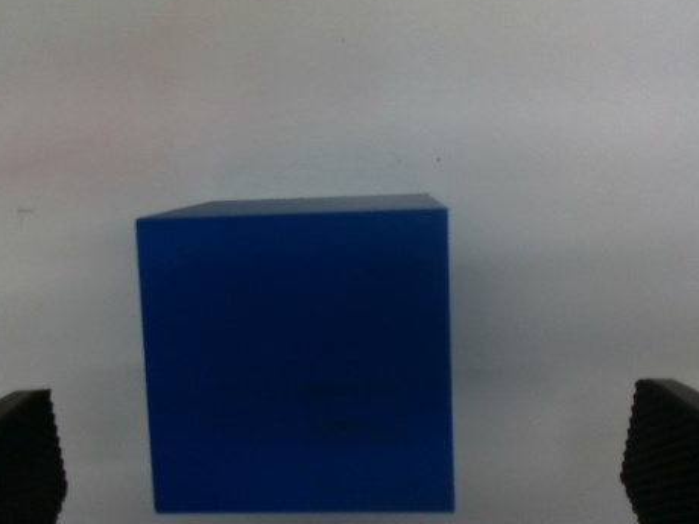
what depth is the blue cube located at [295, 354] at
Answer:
110 mm
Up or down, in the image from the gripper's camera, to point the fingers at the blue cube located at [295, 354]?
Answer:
up
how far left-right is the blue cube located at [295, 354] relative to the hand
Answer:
10 mm to the left
